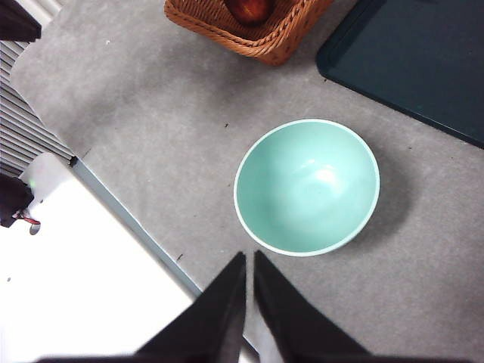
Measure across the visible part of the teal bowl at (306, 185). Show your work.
Physical span ≈ 12.1 cm
Edge pixels: (234, 187), (379, 187)
Apparent span = 379 − 234 = 145 px
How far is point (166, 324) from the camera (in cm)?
33.6
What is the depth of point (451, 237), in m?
0.27
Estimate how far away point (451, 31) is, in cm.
33.5
